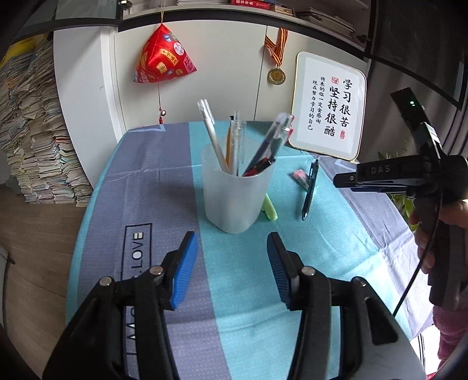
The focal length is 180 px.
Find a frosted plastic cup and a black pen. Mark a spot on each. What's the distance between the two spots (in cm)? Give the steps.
Frosted plastic cup: at (233, 198), depth ≈ 17.0 cm
Black pen: at (314, 167), depth ≈ 29.7 cm
Difference in the image plane ≈ 15.2 cm
Depth difference = 29.7 − 17.0 = 12.7 cm
Total distance = √(difference in the image plane² + depth difference²) = √(15.2² + 12.7²) = 19.8 cm
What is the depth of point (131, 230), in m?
0.200
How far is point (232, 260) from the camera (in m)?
0.192
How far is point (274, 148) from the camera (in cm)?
15.2
